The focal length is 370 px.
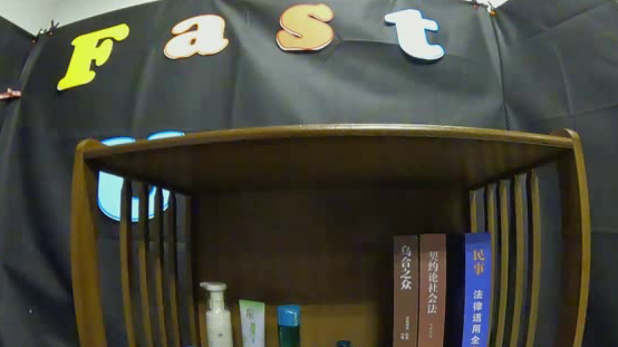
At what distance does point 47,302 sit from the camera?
0.937 m

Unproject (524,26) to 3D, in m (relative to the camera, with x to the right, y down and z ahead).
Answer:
(0.777, -0.702, 1.097)

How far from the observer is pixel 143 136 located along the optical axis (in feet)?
3.632

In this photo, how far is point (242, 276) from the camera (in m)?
0.667

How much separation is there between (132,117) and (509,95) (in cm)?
128.6

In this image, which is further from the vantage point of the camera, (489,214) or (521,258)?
(489,214)

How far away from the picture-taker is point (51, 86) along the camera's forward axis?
1.167 m

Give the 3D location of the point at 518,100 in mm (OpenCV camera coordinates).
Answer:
(707, -333, 1106)

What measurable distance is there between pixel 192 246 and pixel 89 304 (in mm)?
352

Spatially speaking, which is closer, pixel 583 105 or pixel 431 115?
pixel 583 105

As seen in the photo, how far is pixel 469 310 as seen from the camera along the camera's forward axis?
440 millimetres

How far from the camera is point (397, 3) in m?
1.273

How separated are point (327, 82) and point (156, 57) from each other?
62.5 cm

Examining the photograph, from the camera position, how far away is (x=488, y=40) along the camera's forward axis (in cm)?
121.8

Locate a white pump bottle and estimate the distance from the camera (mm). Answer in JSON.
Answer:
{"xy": [216, 319], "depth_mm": 541}

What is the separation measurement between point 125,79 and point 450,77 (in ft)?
3.668

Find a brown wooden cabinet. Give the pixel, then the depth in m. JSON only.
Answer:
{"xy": [325, 311], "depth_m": 0.631}

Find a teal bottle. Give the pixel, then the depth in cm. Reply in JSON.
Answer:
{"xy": [289, 337], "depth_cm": 53.3}

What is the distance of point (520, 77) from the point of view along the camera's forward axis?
1.109 metres

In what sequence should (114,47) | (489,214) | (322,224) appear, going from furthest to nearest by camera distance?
(114,47), (322,224), (489,214)
